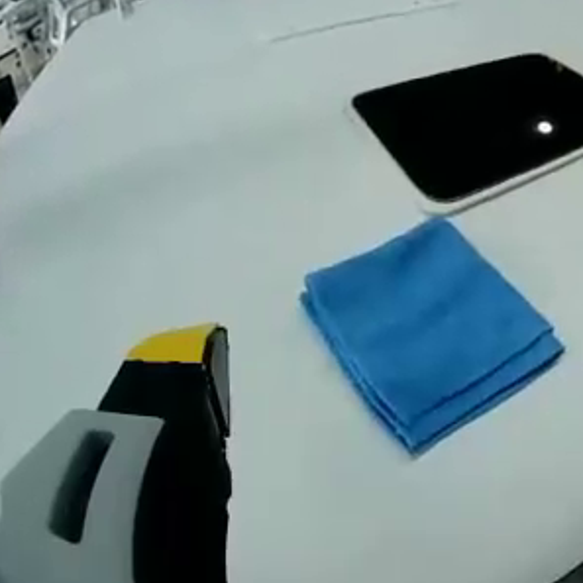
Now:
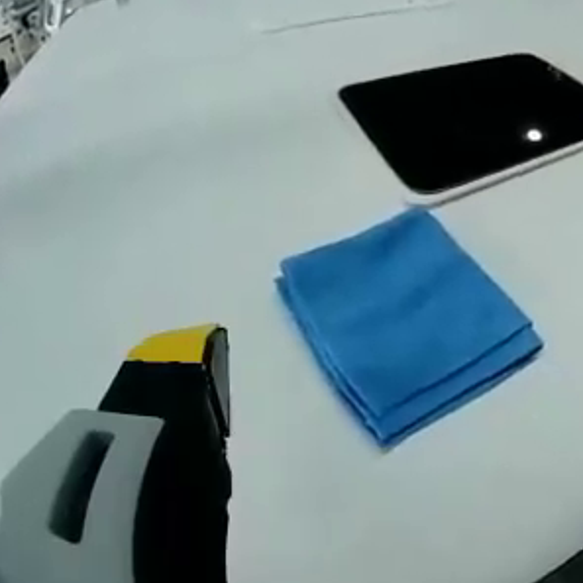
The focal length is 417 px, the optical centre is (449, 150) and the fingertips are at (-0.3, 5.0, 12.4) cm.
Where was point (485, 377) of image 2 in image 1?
[509, 383]
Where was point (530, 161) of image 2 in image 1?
[546, 165]
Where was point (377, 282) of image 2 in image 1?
[400, 294]
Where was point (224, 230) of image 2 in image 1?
[244, 246]
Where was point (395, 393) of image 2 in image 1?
[422, 402]
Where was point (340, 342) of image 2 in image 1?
[367, 355]
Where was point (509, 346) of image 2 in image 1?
[531, 352]
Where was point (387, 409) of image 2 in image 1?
[415, 417]
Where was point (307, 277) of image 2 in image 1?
[331, 292]
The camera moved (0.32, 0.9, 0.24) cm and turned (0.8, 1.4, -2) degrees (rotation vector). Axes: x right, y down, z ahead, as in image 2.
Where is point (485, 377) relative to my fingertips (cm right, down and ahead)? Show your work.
Match in image 1: (509, 383)
Lens distortion: too large to triangulate
Depth by eye ≈ 16.2 cm
Right of the camera ≈ 1.6 cm
Down from the camera ≈ 9.9 cm
Offset = (right, down, depth) - fingertips = (1.6, 9.9, 16.2) - (-0.3, 5.0, 12.4) = (1.9, 4.9, 3.8) cm
Is that point where the fingertips would close? no
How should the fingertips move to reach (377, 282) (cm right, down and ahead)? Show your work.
Match in image 1: (400, 294)
Lens distortion: small
Without the rotation = (400, 294) rotated by (-0.8, -1.4, 2) degrees = (384, 299)
Shift in y = 299 - 282 = 17 px
Pixels from centre = 299 - 150 = 149 px
Depth = (focal length · move down - pixels from centre · move ahead) / shift = (417 · 0.9 - 149 · 0.24) / 17 = (375.3 - 35.76) / 17 = 339.54 / 17 = 20.0 cm
Right of the camera ≈ -3.6 cm
Down from the camera ≈ 6.6 cm
Offset = (right, down, depth) - fingertips = (-3.6, 6.6, 20.0) - (-0.3, 5.0, 12.4) = (-3.3, 1.6, 7.6) cm
Is that point where the fingertips would close? no
